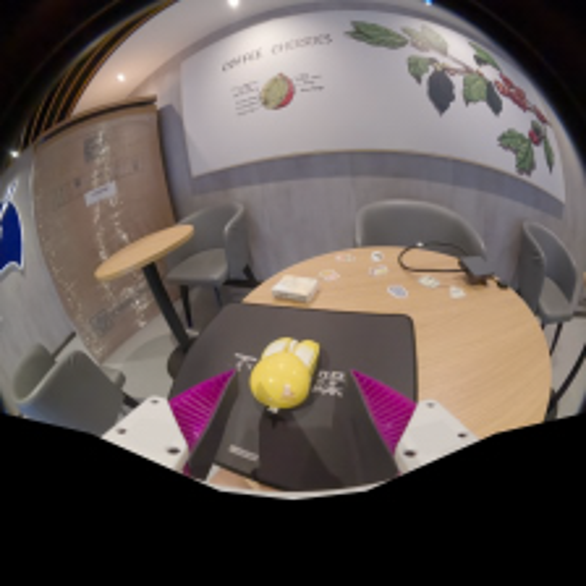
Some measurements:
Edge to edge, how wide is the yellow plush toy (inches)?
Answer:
2.1 in.
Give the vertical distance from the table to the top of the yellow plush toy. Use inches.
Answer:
1.7 in.
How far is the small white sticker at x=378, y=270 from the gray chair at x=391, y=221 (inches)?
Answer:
29.1 in.
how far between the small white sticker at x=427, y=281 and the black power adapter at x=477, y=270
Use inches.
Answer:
4.3 in.
